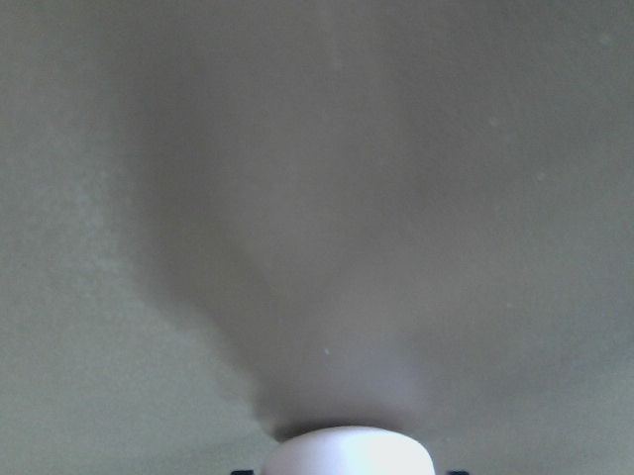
Query: Depth to pixel (617, 440), please.
a. 0.19 metres
b. 0.58 metres
c. 0.40 metres
d. 0.27 metres
Result: c
